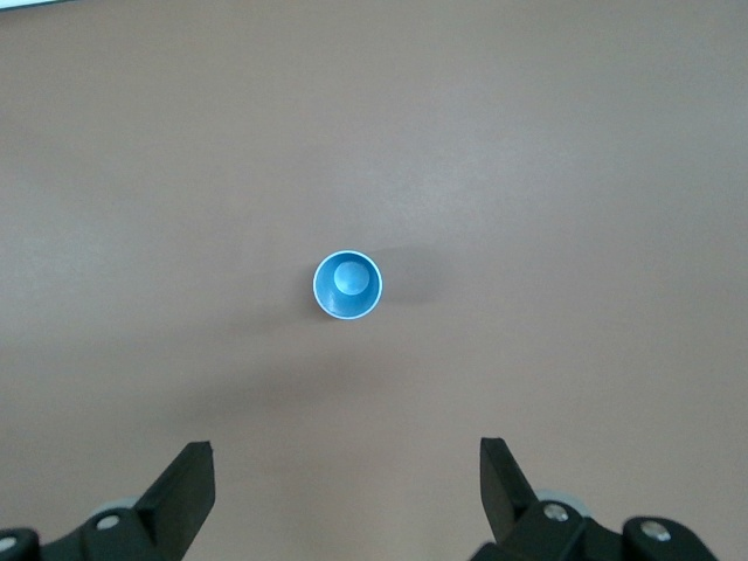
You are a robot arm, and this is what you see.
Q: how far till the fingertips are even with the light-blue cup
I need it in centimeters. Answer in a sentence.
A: Projected onto the approach axis, the distance from the fingertips to the light-blue cup comes to 44.8 centimeters.
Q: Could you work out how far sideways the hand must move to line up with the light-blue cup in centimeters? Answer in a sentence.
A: The left/right displacement of the light-blue cup relative to the tool tip is 2.6 centimeters to the left.
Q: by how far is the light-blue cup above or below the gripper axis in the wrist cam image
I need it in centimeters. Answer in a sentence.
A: To bring the jaws onto the light-blue cup vertically in the wrist view, the gripper should travel 0.3 centimeters up.
